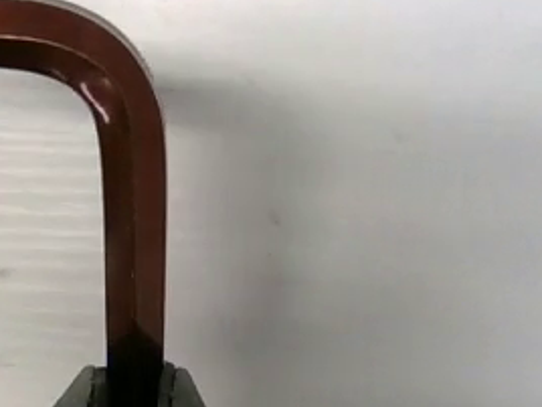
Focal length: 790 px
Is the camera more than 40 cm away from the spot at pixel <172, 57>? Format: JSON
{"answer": false}

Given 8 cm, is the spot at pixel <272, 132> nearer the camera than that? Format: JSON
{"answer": false}

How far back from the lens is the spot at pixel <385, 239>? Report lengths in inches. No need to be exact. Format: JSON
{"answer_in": 8}

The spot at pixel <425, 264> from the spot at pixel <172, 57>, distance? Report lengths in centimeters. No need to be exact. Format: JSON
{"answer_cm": 8}

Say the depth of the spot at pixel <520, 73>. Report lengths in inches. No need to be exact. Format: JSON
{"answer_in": 8}

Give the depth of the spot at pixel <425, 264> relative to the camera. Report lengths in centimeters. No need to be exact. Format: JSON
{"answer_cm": 21}

